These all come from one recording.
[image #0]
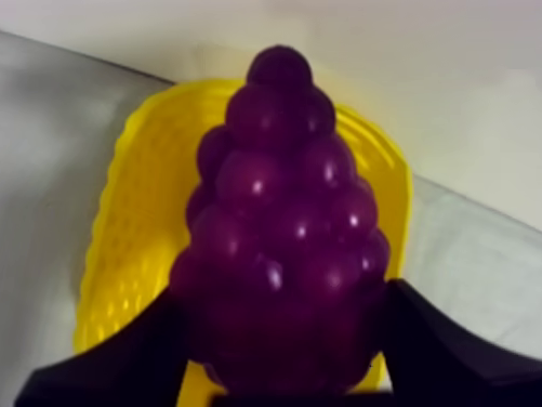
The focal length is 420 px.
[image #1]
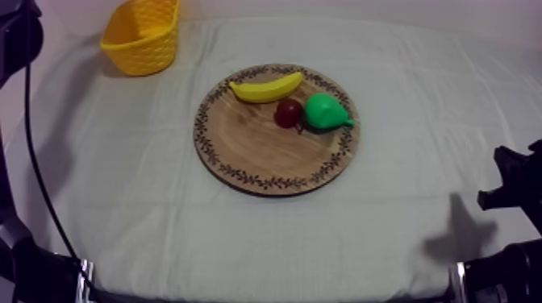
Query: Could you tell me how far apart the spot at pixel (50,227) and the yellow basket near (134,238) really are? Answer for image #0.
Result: 0.133 m
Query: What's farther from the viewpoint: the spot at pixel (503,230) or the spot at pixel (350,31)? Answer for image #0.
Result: the spot at pixel (503,230)
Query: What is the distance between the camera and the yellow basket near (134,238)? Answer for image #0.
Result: 0.257 m
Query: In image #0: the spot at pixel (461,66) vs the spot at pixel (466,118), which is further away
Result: the spot at pixel (466,118)
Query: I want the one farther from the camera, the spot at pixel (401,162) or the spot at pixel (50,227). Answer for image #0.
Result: the spot at pixel (50,227)
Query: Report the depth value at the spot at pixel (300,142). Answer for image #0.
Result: 0.115 m
